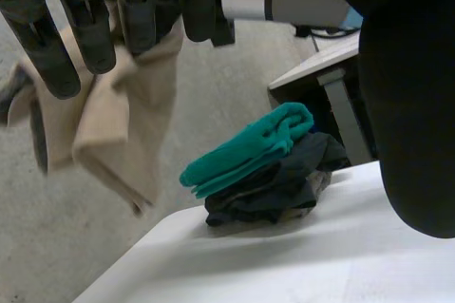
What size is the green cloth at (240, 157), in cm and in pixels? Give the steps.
Physical span ≈ 24.5 cm
Edge pixels: (193, 187), (310, 113)
Apparent span = √((310 - 193)² + (187 - 113)²) = 138 px
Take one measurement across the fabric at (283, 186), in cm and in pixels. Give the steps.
Physical span ≈ 24.1 cm
Edge pixels: (229, 222), (343, 149)
Apparent span = √((343 - 229)² + (222 - 149)²) = 135 px
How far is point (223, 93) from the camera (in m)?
1.42
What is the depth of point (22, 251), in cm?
68.0
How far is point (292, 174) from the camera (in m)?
0.58
